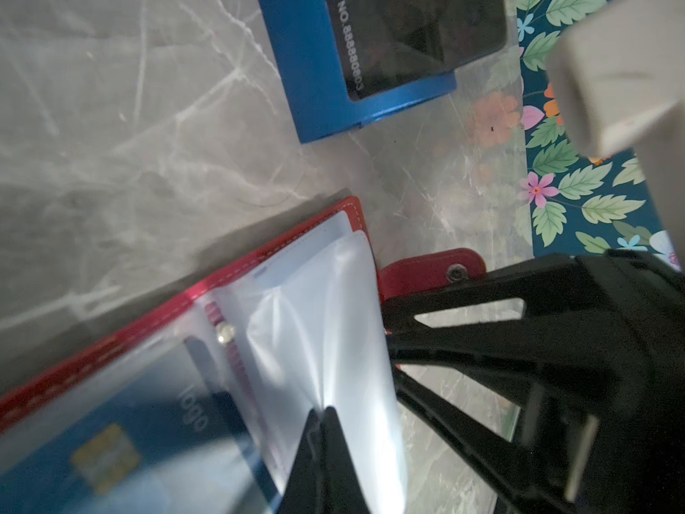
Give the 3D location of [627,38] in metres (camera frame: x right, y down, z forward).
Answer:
(0.066, -0.048, 0.071)

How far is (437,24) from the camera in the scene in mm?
96

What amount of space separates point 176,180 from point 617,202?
631 millimetres

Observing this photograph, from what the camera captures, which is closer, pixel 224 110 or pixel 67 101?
pixel 67 101

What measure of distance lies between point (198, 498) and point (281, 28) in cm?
13.6

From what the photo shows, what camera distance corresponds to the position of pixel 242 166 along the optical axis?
9.2 centimetres

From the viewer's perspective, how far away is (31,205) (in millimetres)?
56

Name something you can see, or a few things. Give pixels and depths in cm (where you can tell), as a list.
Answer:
- small blue card rack [357,67]: 9.8 cm
- loose clear sleeve [331,320]
- bluish credit card [108,444]: 6.1 cm
- dark card [410,39]: 9.7 cm

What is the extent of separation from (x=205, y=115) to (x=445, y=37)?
0.082 m

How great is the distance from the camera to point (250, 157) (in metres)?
0.094

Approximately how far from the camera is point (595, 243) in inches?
20.19

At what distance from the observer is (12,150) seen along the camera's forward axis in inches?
2.12

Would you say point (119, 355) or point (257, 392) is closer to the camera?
point (119, 355)

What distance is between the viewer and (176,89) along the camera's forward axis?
0.077 meters

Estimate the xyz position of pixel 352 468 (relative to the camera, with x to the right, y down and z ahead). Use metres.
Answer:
(0.002, 0.047, 0.067)

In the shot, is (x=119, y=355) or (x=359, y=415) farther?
(x=359, y=415)

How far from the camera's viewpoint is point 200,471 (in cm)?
7.5

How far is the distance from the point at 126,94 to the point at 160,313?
0.171 ft
